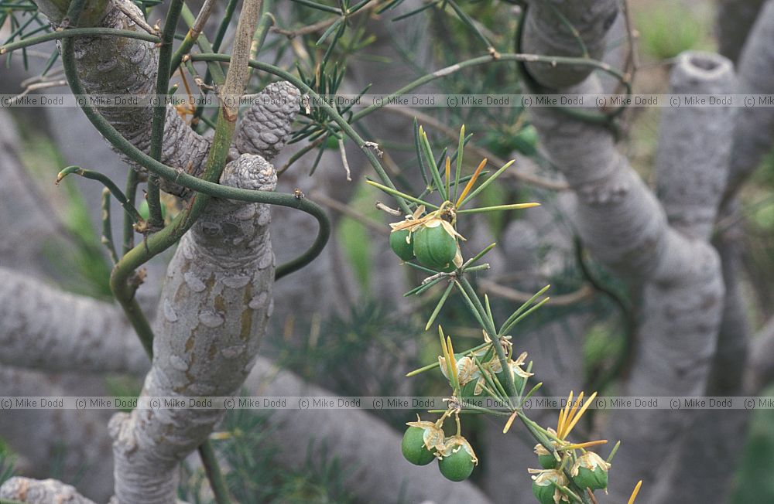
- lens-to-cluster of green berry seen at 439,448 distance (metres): 0.23
